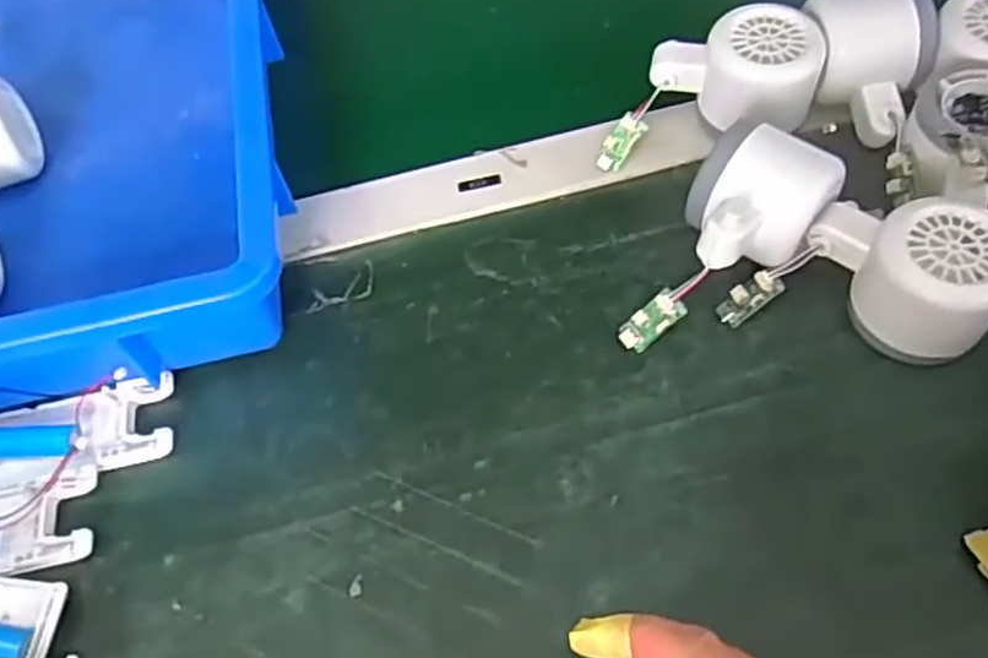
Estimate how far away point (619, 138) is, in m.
0.434
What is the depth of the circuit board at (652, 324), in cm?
38.1
